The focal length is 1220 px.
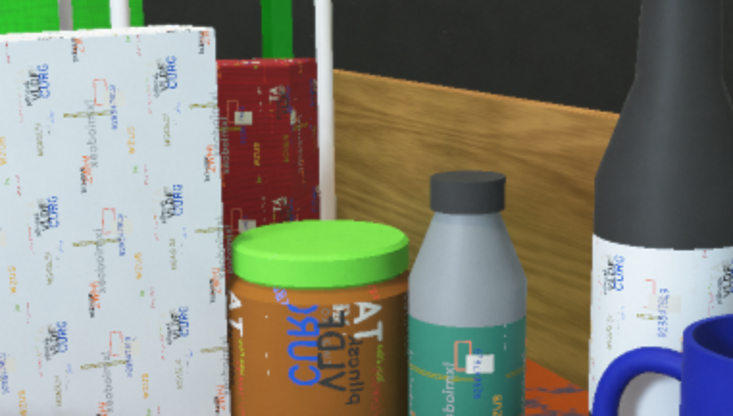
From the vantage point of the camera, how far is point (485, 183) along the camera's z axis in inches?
19.29

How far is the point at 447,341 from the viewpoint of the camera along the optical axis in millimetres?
493

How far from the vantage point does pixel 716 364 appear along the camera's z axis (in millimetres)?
421

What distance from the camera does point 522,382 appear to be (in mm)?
508

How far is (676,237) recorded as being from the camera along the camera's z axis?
478mm

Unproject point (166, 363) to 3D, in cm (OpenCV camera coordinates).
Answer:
(-8.6, 6.7, 51.7)

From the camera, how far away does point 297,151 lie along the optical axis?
0.601 metres

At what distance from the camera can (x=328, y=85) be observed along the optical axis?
0.821 metres

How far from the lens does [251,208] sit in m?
0.605
